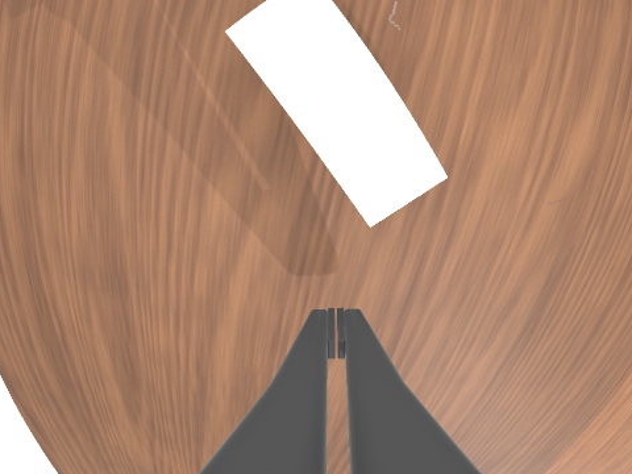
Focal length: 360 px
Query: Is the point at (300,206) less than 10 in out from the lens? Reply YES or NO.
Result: YES
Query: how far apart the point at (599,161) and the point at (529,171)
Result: 1.5 in
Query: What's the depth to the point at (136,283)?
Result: 5.5 in
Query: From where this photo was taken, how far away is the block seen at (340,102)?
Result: 3.3 in
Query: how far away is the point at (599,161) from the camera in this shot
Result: 4.5 in
